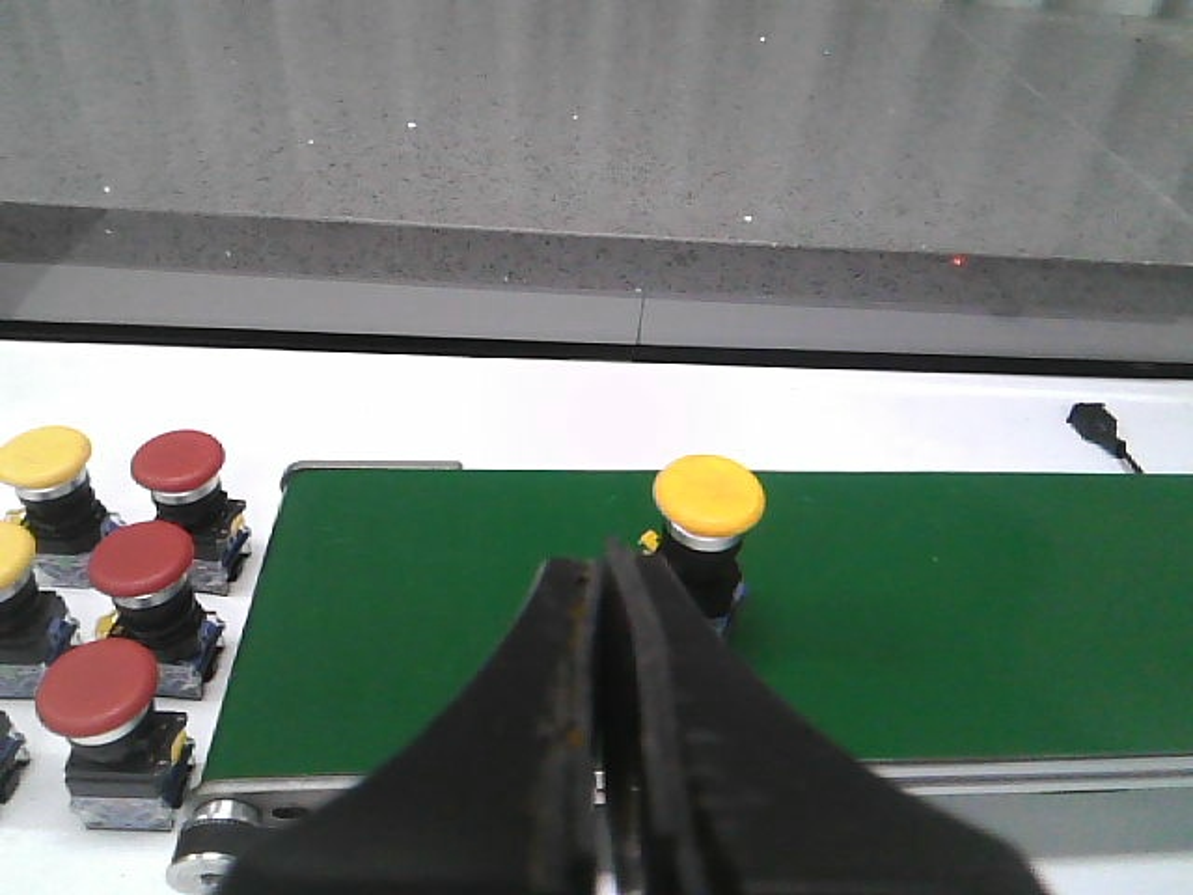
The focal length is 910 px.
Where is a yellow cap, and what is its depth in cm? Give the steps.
Position in the image: (711, 495)
Opposite edges: (655, 495), (765, 495)
Size in pixels = 765 − 655 = 110 px
Real size ≈ 3.8 cm
Depth = focal length × real size / size in pixels = 910 × 3.8 / 110 = 31.4 cm
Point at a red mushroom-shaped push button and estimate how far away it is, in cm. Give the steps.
Position in the image: (97, 690)
Opposite edges: (49, 668), (149, 709)
Size in pixels = √((149 − 49)² + (709 − 668)²) = 108 px
Real size ≈ 3.8 cm
Depth = focal length × real size / size in pixels = 910 × 3.8 / 108 = 32.0 cm
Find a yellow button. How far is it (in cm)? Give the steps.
Position in the image: (19, 545)
Opposite edges: (17, 524), (17, 582)
Size in pixels = 582 − 524 = 58 px
Real size ≈ 2.4 cm
Depth = focal length × real size / size in pixels = 910 × 2.4 / 58 = 37.7 cm
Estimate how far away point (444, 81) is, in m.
0.742
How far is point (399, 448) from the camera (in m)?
0.532
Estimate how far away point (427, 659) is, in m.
0.339
